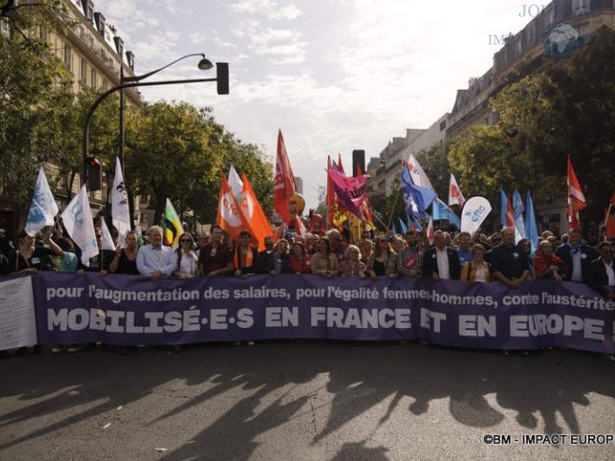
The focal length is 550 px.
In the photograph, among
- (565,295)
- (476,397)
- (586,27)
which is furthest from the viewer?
(586,27)

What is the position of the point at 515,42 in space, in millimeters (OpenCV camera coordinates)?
(19055, -17199, 50095)

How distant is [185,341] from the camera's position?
301 inches

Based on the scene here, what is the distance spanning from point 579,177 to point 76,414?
24.1 m

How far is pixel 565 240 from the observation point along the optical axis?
39.3ft

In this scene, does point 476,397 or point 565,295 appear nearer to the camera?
point 476,397

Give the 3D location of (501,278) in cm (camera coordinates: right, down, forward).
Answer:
(270, 66, 763)

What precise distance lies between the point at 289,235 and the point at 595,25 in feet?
124

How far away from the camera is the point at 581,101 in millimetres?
23844

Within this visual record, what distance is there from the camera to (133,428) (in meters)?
4.58

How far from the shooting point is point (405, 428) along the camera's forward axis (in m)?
4.60

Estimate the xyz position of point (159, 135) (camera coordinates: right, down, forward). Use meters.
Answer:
(-7.25, -4.67, 26.95)

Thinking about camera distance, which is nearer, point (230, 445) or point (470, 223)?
point (230, 445)

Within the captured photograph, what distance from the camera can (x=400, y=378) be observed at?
6.09 meters

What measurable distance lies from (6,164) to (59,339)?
658 inches

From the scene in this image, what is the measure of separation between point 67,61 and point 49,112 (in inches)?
872

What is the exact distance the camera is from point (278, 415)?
4.90 m

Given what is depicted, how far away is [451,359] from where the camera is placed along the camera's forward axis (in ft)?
23.0

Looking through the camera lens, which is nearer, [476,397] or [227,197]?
[476,397]

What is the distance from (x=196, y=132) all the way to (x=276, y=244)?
19962 millimetres

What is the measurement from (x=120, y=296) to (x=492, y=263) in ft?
17.3

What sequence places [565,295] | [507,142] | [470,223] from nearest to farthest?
[565,295] < [470,223] < [507,142]

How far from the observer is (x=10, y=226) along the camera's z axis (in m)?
28.9
